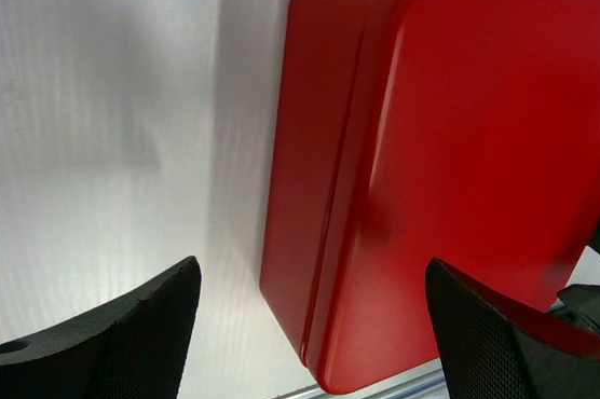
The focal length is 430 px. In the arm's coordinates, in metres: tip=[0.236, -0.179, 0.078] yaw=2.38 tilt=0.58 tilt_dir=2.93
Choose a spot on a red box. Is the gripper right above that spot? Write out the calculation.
Red box: at (467, 104)
Where the gripper would land: (244, 185)
Offset right in the image ≈ 0.059 m
Offset up in the image ≈ 0.050 m
Image right, in the arm's axes = (cos(yaw), sin(yaw)) = (cos(2.38), sin(2.38)) = (-0.724, 0.690)
Image up, in the arm's axes = (-sin(yaw), cos(yaw)) = (-0.690, -0.724)
Move = offset right · image right + offset up · image up = 0.059 · (-0.724, 0.690) + 0.050 · (-0.690, -0.724) = (-0.077, 0.005) m
Goal = tip + move = (0.236, -0.179) + (-0.077, 0.005) = (0.159, -0.174) m
Distance to move = √((-0.077)² + 0.005²) = 0.077 m
Lined up (within 0.02 m)? 0.077 ≥ 0.02, so no
